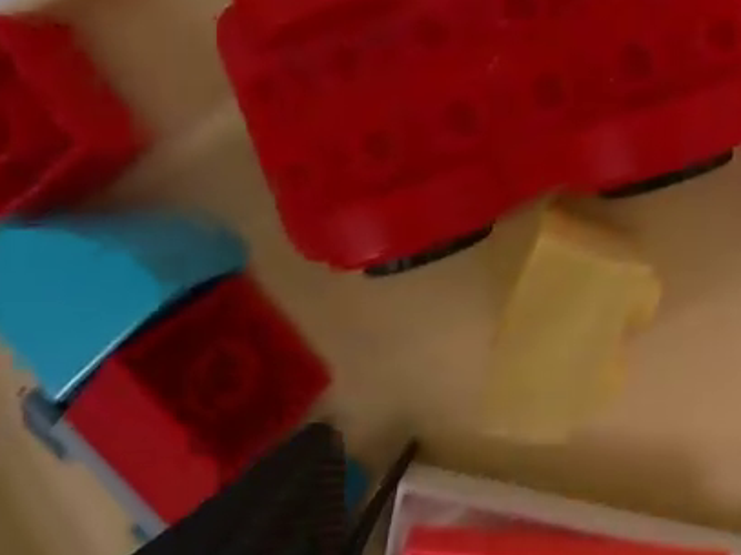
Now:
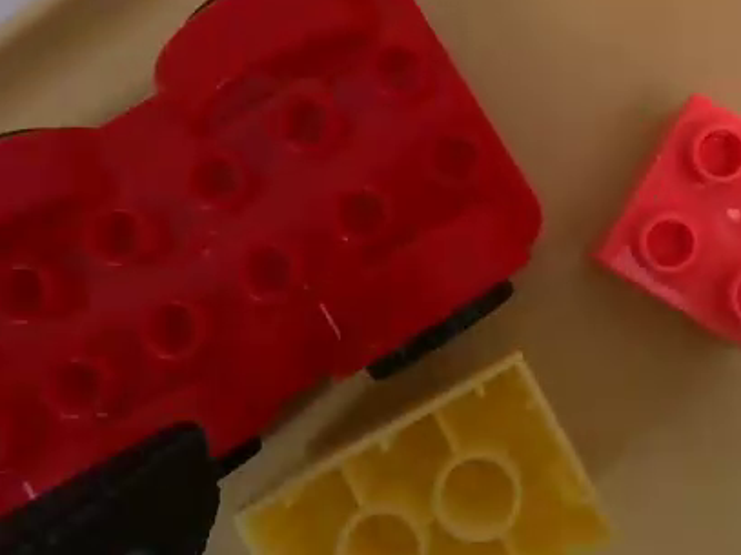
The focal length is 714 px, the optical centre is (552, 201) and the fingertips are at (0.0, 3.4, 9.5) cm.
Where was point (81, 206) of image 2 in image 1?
[401, 2]
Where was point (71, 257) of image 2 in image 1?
[384, 40]
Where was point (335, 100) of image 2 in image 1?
out of view
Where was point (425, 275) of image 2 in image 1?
[672, 127]
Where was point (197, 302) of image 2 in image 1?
[475, 104]
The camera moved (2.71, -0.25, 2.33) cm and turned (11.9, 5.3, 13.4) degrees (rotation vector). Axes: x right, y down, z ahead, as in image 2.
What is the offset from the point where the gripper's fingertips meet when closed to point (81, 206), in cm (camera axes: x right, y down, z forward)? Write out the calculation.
Same point in image 1: (401, 2)
Lens distortion: small
Corrected for the turn = (401, 2) rotated by (-11.9, -5.3, -13.4) degrees = (311, 198)
Disparity in x = 311 - 81 = 230 px
Pixels from centre = 311 - 552 = -241 px
Depth = (focal length · move right - pixels from centre · move ahead) / disparity = (714 · 2.71 - (-241) · 2.33) / 230 = (1934.94 - (-561.53)) / 230 = 2496.47 / 230 = 10.9 cm
Right of the camera = (x - centre x) · depth / focal length = (81 - 552) · 10.9 / 714 = -7.2 cm
Down from the camera = (y - centre y) · depth / focal length = (206 - 201) · 10.9 / 714 = 0.1 cm
From the fingertips = (right, down, depth) - fingertips = (-7.2, 0.1, 10.9) - (0.0, 3.4, 9.5) = (-7.2, -3.3, 1.4) cm
Between the fingers? no
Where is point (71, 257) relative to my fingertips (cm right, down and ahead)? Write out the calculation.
Same point in image 1: (384, 40)
Lens distortion: small
Corrected for the turn = (384, 40) rotated by (-11.9, -5.3, -13.4) degrees = (301, 238)
Disparity in x = 301 - 71 = 230 px
Pixels from centre = 301 - 552 = -251 px
Depth = (focal length · move right - pixels from centre · move ahead) / disparity = (714 · 2.71 - (-251) · 2.33) / 230 = (1934.94 - (-584.83)) / 230 = 2519.77 / 230 = 11.0 cm
Right of the camera = (x - centre x) · depth / focal length = (71 - 552) · 11.0 / 714 = -7.4 cm
Down from the camera = (y - centre y) · depth / focal length = (257 - 201) · 11.0 / 714 = 0.9 cm
From the fingertips = (right, down, depth) - fingertips = (-7.4, 0.9, 11.0) - (0.0, 3.4, 9.5) = (-7.4, -2.5, 1.5) cm
Between the fingers? no
